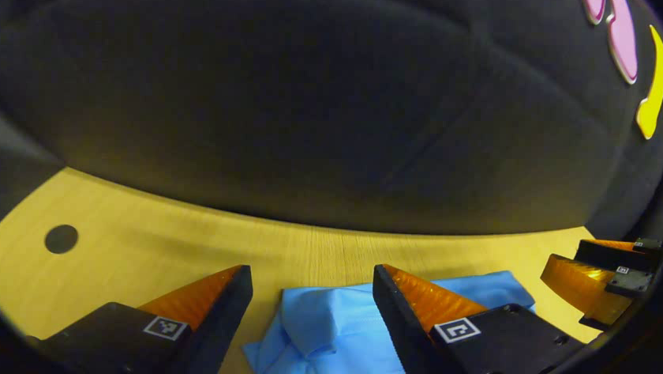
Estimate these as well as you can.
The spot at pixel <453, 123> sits 165 mm from the camera.
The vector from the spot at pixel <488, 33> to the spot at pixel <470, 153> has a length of 113 mm.
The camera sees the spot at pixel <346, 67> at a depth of 132 mm.
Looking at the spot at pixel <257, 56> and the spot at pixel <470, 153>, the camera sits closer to the spot at pixel <257, 56>.
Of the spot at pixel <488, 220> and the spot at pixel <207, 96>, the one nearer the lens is the spot at pixel <207, 96>.
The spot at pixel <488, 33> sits 104 mm from the camera.
